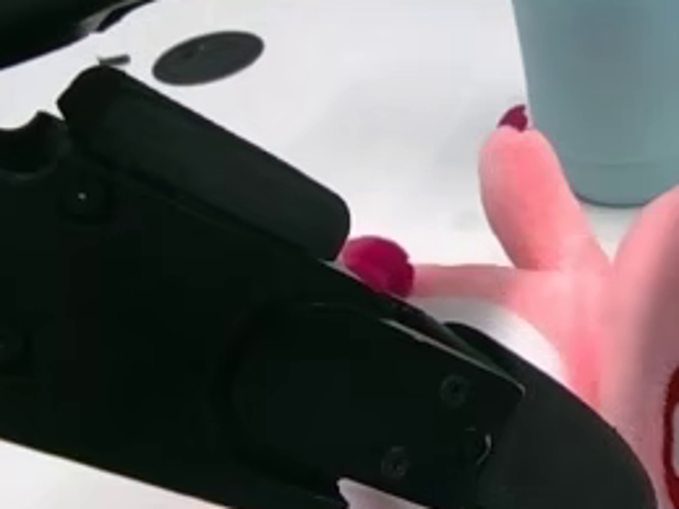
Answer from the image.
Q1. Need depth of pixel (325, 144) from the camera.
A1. 18 inches.

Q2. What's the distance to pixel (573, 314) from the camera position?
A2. 9 inches.

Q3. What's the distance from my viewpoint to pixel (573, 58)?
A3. 14 inches.

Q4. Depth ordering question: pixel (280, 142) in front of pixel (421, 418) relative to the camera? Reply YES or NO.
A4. NO.

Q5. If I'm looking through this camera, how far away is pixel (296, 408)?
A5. 4 inches.

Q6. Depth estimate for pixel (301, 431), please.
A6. 4 inches.

